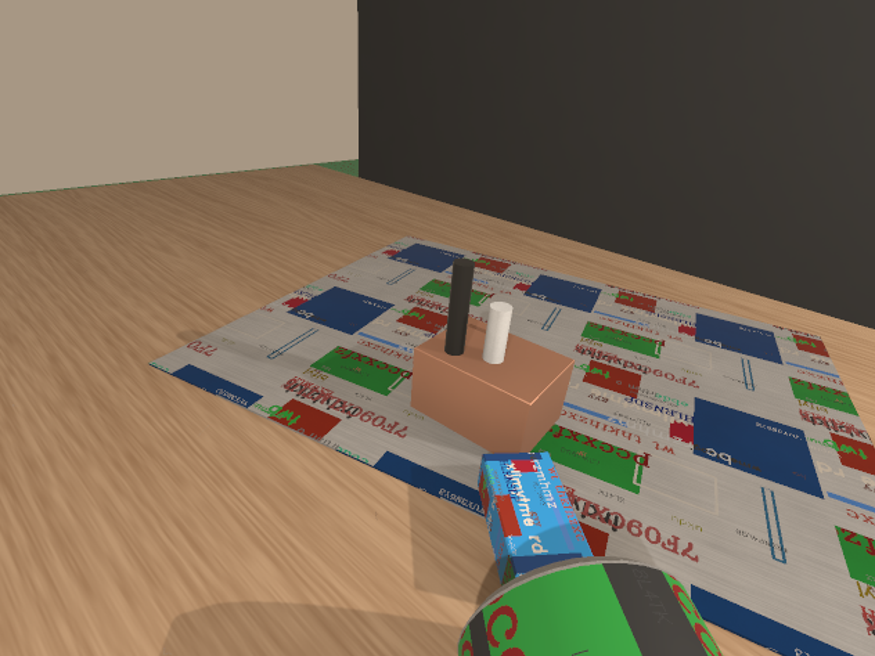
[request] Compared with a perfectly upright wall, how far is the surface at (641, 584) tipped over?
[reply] Around 76 degrees.
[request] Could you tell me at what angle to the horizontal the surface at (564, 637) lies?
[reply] Around 26 degrees.
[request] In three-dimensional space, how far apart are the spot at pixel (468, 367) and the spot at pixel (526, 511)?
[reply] Around 8.4 centimeters.
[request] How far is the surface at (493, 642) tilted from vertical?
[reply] Around 34 degrees.
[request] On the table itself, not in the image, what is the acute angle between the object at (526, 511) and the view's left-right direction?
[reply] Around 84 degrees.
